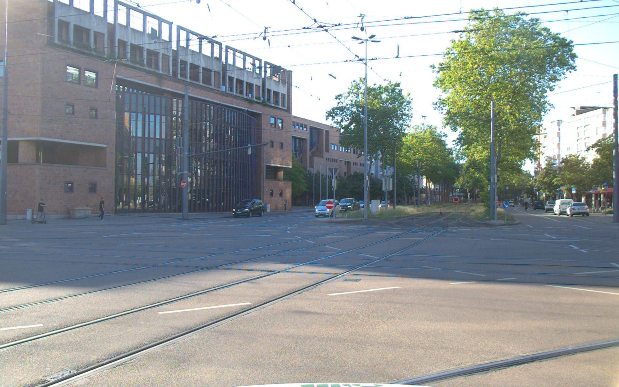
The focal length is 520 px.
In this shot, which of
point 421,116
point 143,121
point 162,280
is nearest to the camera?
point 162,280

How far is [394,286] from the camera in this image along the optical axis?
31.8 feet

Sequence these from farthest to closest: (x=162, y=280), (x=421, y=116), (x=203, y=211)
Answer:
1. (x=203, y=211)
2. (x=421, y=116)
3. (x=162, y=280)

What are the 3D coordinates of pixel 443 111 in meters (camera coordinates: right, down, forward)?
(12.49, -7.32, 50.53)

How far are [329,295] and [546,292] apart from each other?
3.80 metres

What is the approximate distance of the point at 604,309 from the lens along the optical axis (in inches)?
298

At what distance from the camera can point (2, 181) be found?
3697cm

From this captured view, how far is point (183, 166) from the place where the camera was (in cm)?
4836

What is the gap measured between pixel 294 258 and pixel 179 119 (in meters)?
43.4

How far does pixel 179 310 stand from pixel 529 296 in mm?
5657

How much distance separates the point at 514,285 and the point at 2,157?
37.8m

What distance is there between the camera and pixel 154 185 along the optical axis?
5302 cm

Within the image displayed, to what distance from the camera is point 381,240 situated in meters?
21.2

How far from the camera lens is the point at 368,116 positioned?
52743 mm

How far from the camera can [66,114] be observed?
45399mm

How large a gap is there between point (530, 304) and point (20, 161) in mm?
58035

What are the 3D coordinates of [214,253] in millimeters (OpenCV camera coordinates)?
(-3125, 1867, 16201)

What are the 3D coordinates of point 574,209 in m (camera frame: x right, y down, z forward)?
(27.18, 1.91, 54.41)

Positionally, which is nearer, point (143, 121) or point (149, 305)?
point (149, 305)

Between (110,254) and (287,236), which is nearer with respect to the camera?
(110,254)

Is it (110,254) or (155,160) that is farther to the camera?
(155,160)

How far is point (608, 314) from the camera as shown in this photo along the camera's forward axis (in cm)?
728

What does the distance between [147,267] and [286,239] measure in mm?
9463
